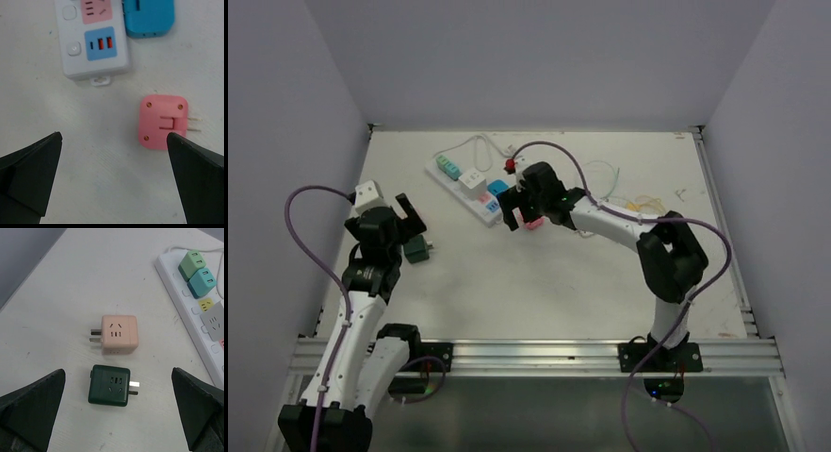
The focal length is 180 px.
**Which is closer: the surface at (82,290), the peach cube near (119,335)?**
The peach cube near (119,335).

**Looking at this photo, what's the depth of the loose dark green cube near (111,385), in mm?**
261 millimeters.

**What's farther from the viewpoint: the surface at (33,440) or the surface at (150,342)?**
The surface at (150,342).

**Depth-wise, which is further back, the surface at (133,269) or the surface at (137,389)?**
The surface at (133,269).

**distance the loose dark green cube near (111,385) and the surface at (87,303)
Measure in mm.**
173 millimeters.

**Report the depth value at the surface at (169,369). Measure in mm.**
335 millimeters.

